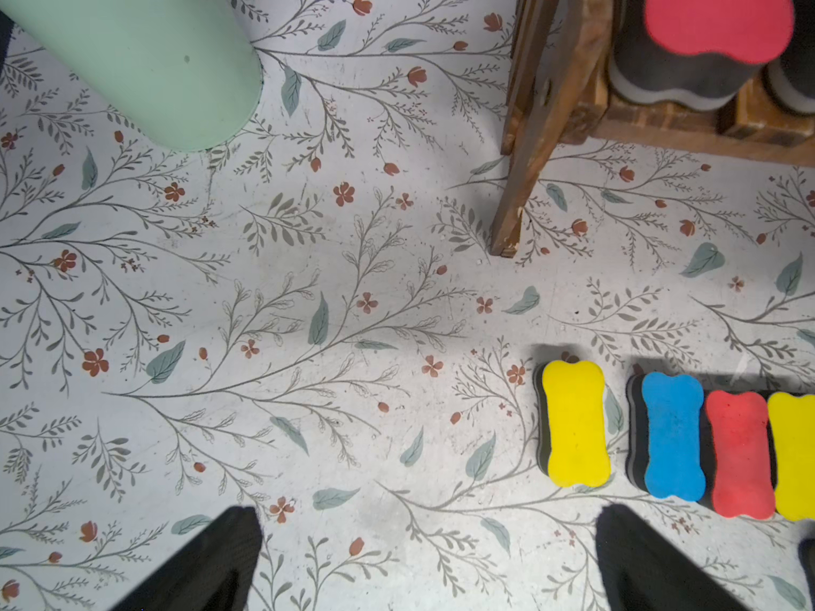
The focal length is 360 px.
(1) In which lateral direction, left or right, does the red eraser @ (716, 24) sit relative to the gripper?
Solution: right
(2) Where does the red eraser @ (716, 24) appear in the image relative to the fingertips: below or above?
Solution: above
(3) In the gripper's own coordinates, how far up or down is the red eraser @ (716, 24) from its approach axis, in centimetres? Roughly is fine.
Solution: 11 cm up
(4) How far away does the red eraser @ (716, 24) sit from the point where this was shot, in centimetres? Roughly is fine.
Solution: 9 cm
